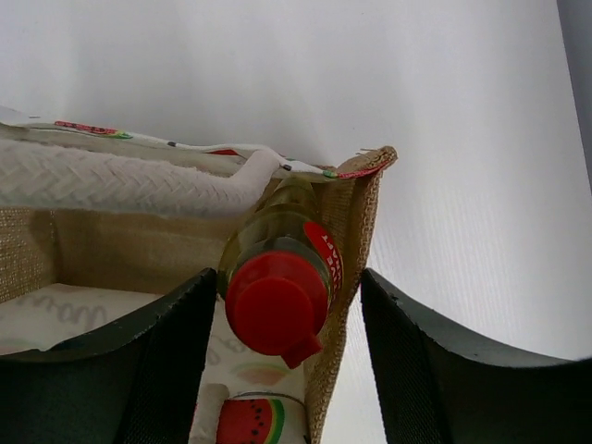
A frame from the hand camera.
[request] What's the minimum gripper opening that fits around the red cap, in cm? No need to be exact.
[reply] 3
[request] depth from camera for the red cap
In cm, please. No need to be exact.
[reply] 10
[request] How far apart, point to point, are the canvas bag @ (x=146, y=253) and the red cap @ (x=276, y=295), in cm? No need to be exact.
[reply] 22
